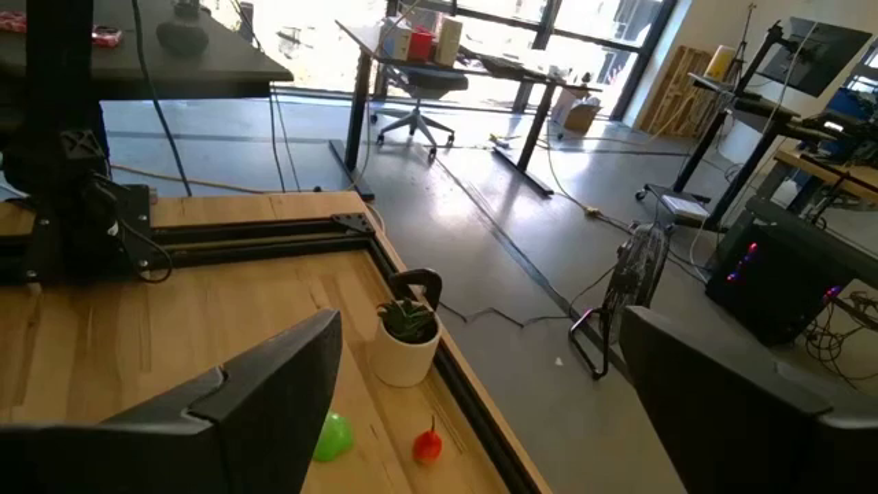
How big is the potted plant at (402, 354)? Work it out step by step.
Actual size ≈ 10.2 cm
Edge pixels: (396, 386), (413, 301)
Size in the image = √((413 − 396)² + (386 − 301)²) = 87 px
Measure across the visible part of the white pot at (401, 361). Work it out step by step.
Actual size ≈ 7.3 cm
Edge pixels: (371, 350), (431, 361)
Size in the image = √((431 − 371)² + (361 − 350)²) = 61 px
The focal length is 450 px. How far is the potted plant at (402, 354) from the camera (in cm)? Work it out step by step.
Distance = focal length × actual size ÷ size in the image = 450 × 10.2 ÷ 87 = 52.8 cm
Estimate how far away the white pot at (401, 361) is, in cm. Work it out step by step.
Distance = focal length × actual size ÷ size in the image = 450 × 7.3 ÷ 61 = 53.9 cm
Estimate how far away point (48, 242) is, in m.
0.538
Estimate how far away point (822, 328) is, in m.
2.438
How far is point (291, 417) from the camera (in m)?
0.077
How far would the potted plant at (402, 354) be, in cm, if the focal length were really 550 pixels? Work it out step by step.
Distance = focal length × actual size ÷ size in the image = 550 × 10.2 ÷ 87 = 64.5 cm
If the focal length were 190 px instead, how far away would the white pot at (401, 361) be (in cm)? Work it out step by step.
Distance = focal length × actual size ÷ size in the image = 190 × 7.3 ÷ 61 = 22.7 cm
